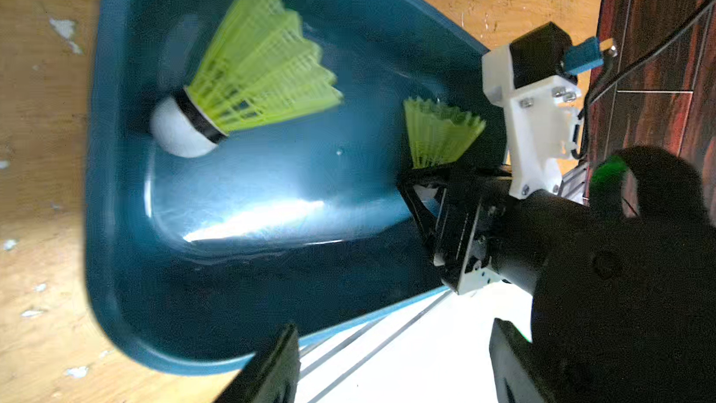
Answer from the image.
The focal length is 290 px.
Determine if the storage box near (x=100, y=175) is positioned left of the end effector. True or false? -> true
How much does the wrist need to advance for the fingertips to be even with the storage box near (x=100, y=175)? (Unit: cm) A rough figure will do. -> Approximately 1 centimeter.
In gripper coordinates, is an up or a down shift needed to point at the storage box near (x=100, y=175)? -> The gripper should go up.
